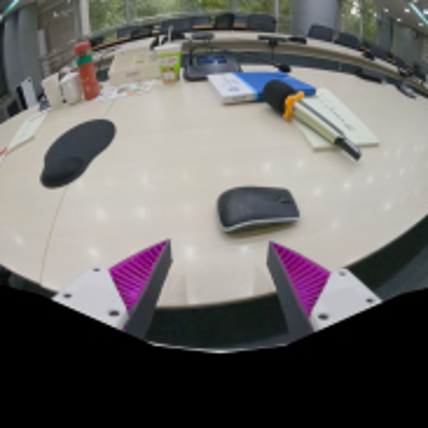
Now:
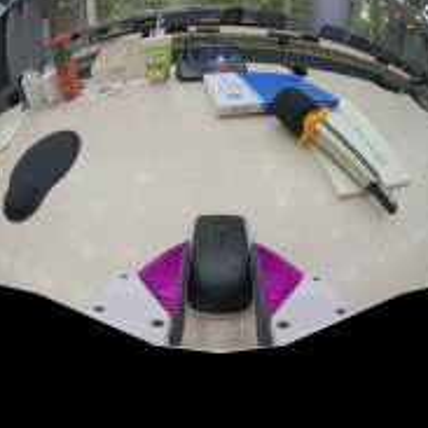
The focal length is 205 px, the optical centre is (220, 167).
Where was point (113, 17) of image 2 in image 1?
[106, 26]
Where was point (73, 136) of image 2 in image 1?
[107, 123]
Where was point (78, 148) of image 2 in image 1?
[114, 130]
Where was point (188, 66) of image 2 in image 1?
[193, 69]
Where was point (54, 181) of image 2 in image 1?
[96, 153]
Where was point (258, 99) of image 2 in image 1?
[252, 90]
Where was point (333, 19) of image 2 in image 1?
[321, 19]
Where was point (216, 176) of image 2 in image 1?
[226, 139]
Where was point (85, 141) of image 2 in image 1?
[118, 126]
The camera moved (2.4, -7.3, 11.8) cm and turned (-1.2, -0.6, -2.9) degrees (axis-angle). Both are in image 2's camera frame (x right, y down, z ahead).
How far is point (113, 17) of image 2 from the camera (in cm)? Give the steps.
In image 1: (106, 26)
Lens distortion: too large to triangulate
Depth by eye ≈ 344.7 cm
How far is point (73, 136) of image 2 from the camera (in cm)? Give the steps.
In image 1: (107, 123)
Lens distortion: too large to triangulate
Depth by eye ≈ 33.4 cm
